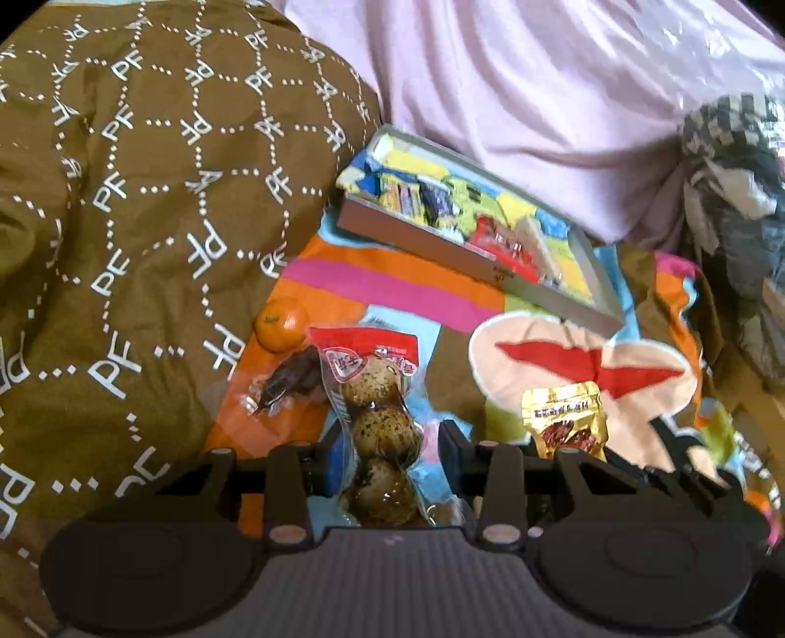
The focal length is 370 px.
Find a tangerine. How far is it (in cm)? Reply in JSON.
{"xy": [281, 322], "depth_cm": 22.6}
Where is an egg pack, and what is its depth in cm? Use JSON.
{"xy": [376, 422], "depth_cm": 14.3}
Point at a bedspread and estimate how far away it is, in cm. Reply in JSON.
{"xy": [392, 289], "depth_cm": 30.8}
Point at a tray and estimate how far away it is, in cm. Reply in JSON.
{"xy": [471, 255], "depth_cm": 33.2}
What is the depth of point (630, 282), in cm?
43.3
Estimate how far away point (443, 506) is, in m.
0.194
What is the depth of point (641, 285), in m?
0.421
